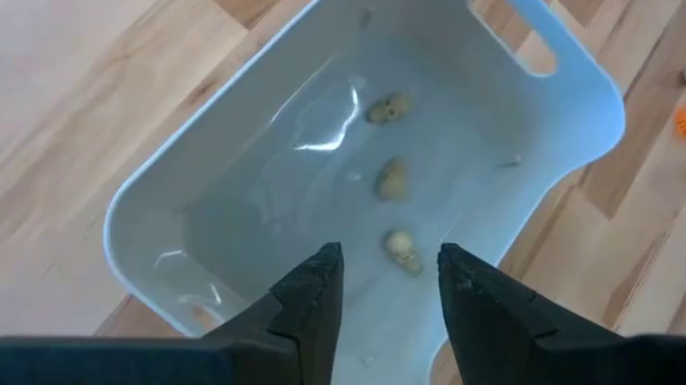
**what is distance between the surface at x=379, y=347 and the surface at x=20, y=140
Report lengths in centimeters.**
21.1 centimeters.

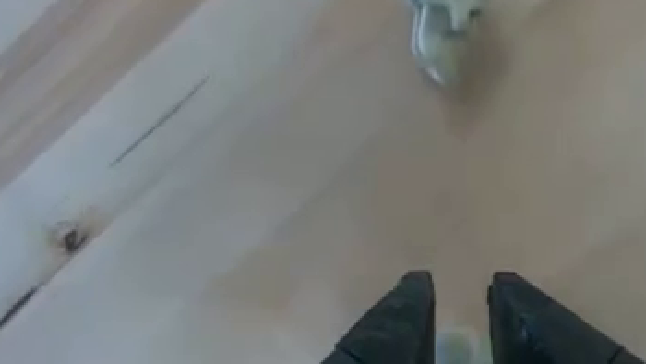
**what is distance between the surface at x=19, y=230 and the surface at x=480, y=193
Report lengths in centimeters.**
9.6 centimeters.

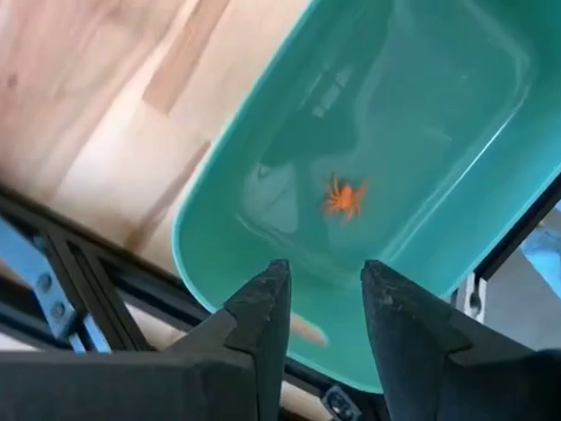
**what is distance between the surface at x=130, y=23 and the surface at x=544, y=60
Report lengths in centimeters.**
21.8 centimeters.

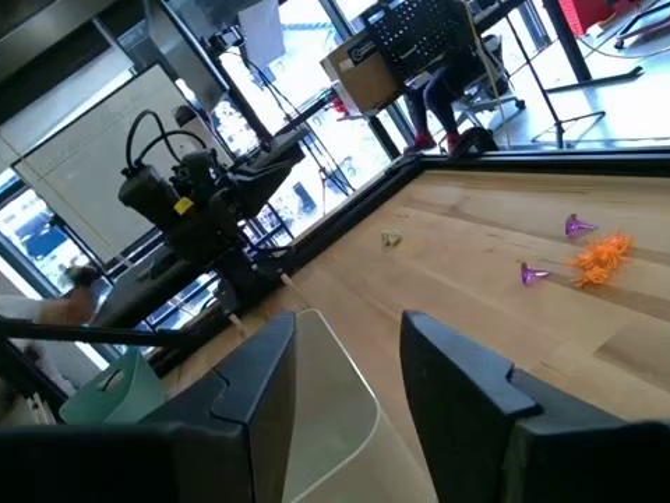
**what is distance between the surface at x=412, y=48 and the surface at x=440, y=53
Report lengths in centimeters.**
15.5 centimeters.

